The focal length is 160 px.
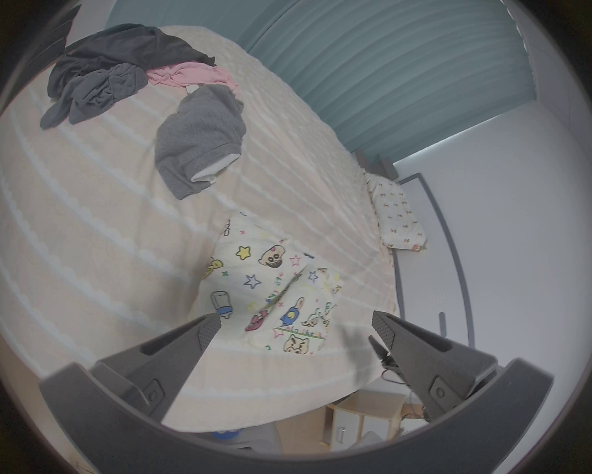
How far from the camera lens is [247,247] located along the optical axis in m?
0.235

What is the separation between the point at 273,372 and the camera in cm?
23.1

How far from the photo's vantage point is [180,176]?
8.34 inches

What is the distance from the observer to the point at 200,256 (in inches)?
8.63

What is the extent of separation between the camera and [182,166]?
20.1 cm

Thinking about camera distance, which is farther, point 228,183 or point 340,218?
point 340,218

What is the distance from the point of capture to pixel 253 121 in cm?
41.0

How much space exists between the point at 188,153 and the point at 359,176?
3.689 feet

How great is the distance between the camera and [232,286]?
19.8 centimetres

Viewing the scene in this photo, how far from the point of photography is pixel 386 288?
778mm

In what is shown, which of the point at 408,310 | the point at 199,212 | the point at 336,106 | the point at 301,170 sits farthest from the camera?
the point at 336,106

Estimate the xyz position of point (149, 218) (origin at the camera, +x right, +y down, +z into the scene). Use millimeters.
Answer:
(-209, -26, 180)

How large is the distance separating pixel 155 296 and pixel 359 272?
0.603 metres

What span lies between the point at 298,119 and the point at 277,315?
812 mm

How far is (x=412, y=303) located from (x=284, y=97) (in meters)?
1.433

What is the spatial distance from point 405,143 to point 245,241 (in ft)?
6.076

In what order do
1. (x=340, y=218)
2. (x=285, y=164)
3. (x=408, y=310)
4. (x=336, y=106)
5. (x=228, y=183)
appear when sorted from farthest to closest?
1. (x=336, y=106)
2. (x=408, y=310)
3. (x=340, y=218)
4. (x=285, y=164)
5. (x=228, y=183)

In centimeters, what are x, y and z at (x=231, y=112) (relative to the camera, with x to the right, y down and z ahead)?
(-13.8, -26.8, 27.7)

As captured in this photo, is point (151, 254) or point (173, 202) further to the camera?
point (173, 202)

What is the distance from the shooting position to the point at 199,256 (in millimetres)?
219

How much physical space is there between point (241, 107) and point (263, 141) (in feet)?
0.386

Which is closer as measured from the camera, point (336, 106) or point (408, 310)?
point (408, 310)

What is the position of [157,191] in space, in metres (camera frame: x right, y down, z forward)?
(-0.213, -0.070, 0.196)
